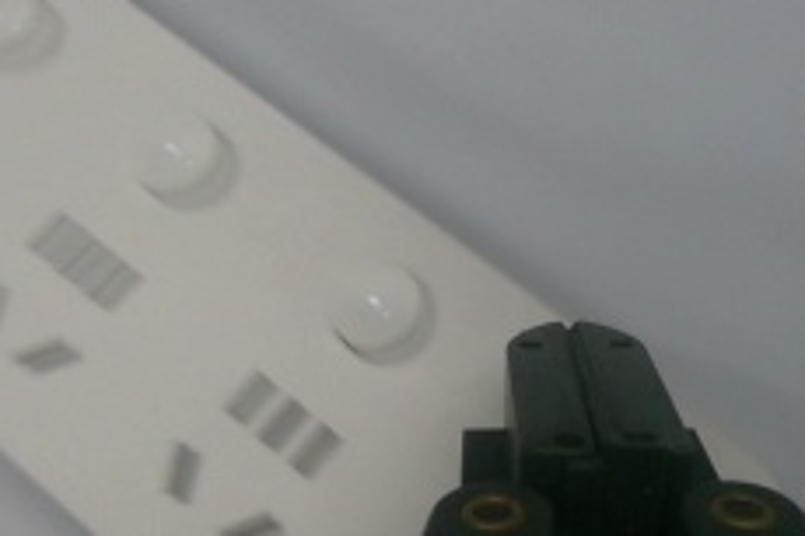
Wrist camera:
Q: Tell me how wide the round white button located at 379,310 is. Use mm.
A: 14 millimetres
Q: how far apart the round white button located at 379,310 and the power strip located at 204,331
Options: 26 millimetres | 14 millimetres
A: 26 millimetres
